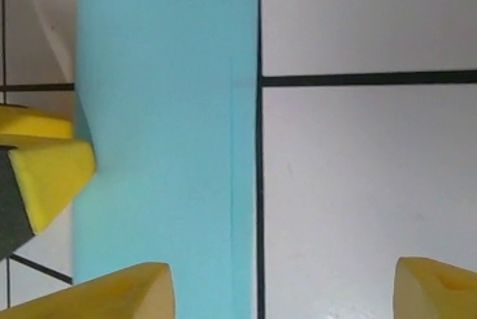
**With 3 inches more along my pointing direction, would I still be short of the paper near 168,27? Answer in JSON.**
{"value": true}

**what's the side-to-side gap from the fingers to the paper near 168,27
In inches, please. Roughly is fine. Answer in JSON. Count right as positive.**
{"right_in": -2}

